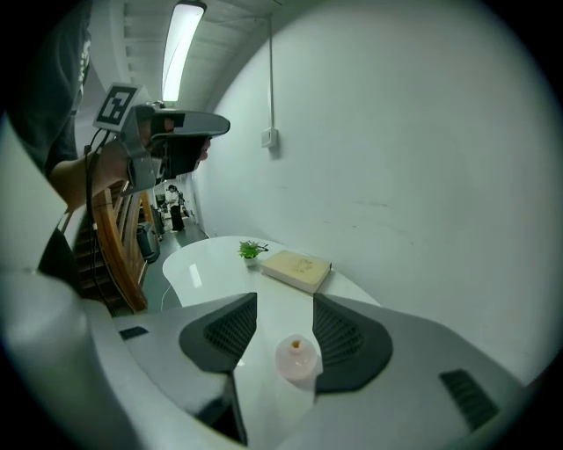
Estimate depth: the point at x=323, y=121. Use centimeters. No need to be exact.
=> Approximately 40 centimeters
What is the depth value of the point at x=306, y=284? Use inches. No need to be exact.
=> Approximately 14 inches
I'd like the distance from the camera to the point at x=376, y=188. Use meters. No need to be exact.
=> Approximately 0.33 meters
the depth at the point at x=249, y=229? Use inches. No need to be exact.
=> Approximately 40 inches
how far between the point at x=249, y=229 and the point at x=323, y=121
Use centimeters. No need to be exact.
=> Approximately 84 centimeters
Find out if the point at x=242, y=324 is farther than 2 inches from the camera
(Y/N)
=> Y
